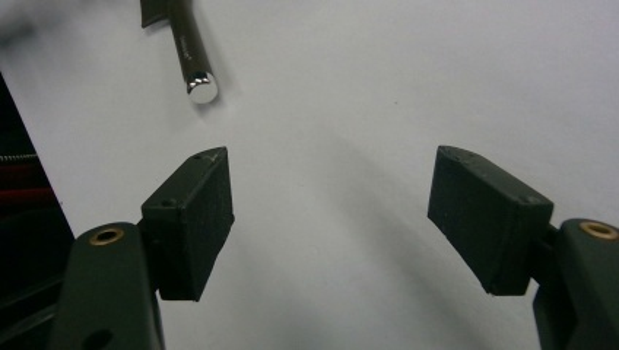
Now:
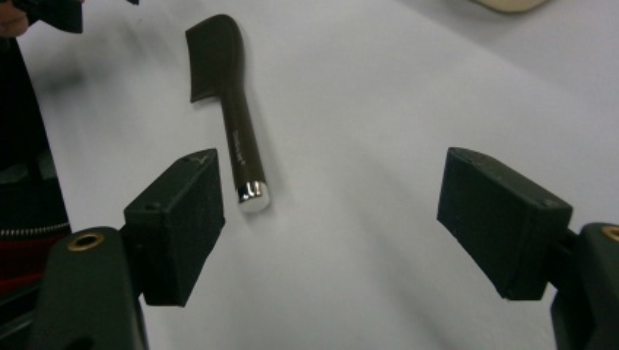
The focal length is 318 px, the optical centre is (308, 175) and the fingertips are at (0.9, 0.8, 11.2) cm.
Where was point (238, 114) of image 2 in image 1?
[185, 23]
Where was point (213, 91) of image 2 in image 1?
[163, 13]
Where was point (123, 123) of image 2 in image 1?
[78, 60]
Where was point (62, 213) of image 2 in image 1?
[29, 149]
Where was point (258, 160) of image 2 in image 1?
[205, 58]
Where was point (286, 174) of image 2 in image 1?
[235, 73]
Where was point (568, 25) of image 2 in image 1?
out of view
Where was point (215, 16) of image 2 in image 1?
out of view
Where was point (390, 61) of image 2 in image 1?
out of view
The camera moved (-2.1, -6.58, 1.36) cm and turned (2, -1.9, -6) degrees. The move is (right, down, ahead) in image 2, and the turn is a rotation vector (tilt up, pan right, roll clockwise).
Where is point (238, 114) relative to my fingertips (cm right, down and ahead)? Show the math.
Same point in image 1: (185, 23)
Lens distortion: small
With the camera's turn undone = (185, 23) rotated by (-2, 1.9, 6) degrees = (214, 27)
Shift in y = 27 - 114 = -87 px
Pixels from centre = 27 - 175 = -148 px
Depth = (focal length · move down - pixels from centre · move ahead) / shift = (318 · (-6.58) - (-148) · 1.36) / (-87) = (-2092.44 - (-201.28)) / (-87) = -1891.16 / (-87) = 21.7 cm
Right of the camera = (x - centre x) · depth / focal length = (238 - 308) · 21.7 / 318 = -4.8 cm
Down from the camera = (y - centre y) · depth / focal length = (114 - 175) · 21.7 / 318 = -4.2 cm
Offset = (right, down, depth) - fingertips = (-4.8, -4.2, 21.7) - (0.9, 0.8, 11.2) = (-5.7, -5.0, 10.5) cm
If I closed now, would that point be between the fingertips? no
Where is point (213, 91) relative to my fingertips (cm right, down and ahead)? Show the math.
Same point in image 1: (163, 13)
Lens distortion: small
With the camera's turn undone = (163, 13) rotated by (-2, 1.9, 6) degrees = (194, 16)
Shift in y = 16 - 91 = -75 px
Pixels from centre = 16 - 175 = -159 px
Depth = (focal length · move down - pixels from centre · move ahead) / shift = (318 · (-6.58) - (-159) · 1.36) / (-75) = (-2092.44 - (-216.24)) / (-75) = -1876.2 / (-75) = 25.0 cm
Right of the camera = (x - centre x) · depth / focal length = (213 - 308) · 25.0 / 318 = -7.5 cm
Down from the camera = (y - centre y) · depth / focal length = (91 - 175) · 25.0 / 318 = -6.6 cm
Offset = (right, down, depth) - fingertips = (-7.5, -6.6, 25.0) - (0.9, 0.8, 11.2) = (-8.4, -7.4, 13.8) cm
If I closed now, would that point be between the fingertips? no
